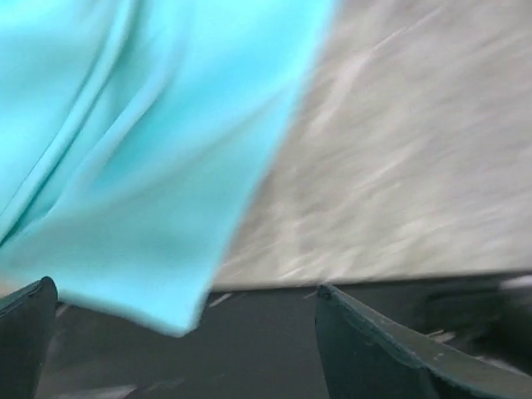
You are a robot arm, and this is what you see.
Input: How deep is the cloth at 73,121 relative to the fingertips, in the gripper's pointing direction, in centimeters?
Output: 10
Input: The cloth at 73,121, left or right of the fingertips, and how much, in centimeters? Positive means right.
Output: -6
